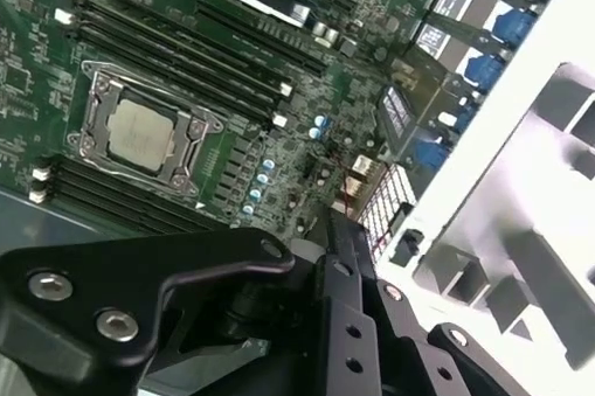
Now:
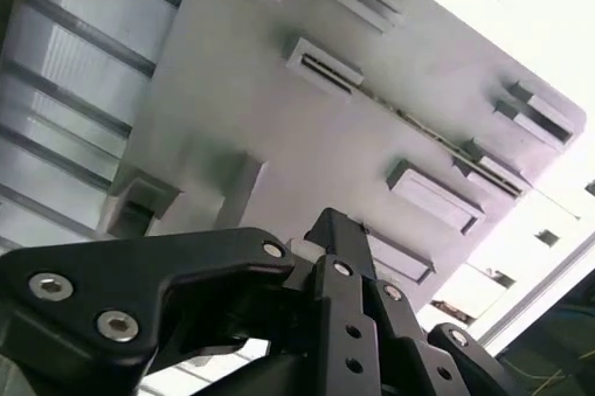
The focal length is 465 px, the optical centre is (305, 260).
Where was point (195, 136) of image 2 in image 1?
[498, 222]
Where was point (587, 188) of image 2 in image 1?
out of view
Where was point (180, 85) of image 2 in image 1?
[495, 191]
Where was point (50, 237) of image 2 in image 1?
hidden
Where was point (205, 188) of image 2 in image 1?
[496, 255]
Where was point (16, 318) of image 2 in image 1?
on the gripper
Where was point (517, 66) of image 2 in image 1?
out of view
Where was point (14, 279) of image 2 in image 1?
on the gripper
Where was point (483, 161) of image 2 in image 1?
out of view
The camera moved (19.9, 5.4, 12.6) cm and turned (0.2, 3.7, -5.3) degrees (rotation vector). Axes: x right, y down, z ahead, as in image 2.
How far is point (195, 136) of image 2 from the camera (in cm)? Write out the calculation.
Match in image 1: (498, 222)
Lens distortion: small
Without the rotation = (498, 222) rotated by (-0.2, -3.7, 5.3) degrees = (466, 241)
Parallax in x = 466 - 195 = 271 px
Pixels from centre = 466 - 305 = 161 px
Depth = (focal length × move right - pixels from centre × move ahead) / parallax = (465 × 19.9 - 161 × 12.6) / 271 = (9253.5 - 2028.6) / 271 = 7224.9 / 271 = 26.7 cm
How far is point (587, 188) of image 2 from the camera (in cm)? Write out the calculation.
Match in image 1: out of view, so can't triangulate
Depth by eye ≈ 28.3 cm
